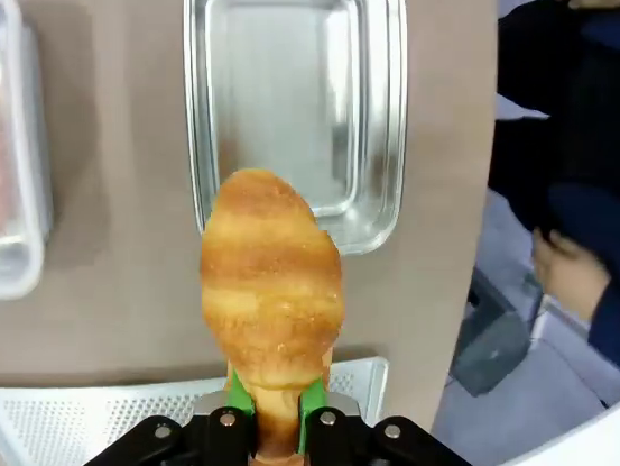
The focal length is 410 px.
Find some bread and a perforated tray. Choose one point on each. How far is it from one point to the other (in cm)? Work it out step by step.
Bread: at (271, 295), depth ≈ 10.7 cm
Perforated tray: at (45, 430), depth ≈ 33.6 cm
Offset across the image ≈ 28.2 cm
Depth offset = 33.6 − 10.7 = 22.9 cm
Straight-line distance = √(offset across the image² + depth offset²) = √(28.2² + 22.9²) = 36.3 cm
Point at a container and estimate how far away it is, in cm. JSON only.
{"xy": [294, 62], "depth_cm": 25.6}
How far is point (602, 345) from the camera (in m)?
0.40
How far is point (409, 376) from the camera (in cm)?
38.7
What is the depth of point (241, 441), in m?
0.09
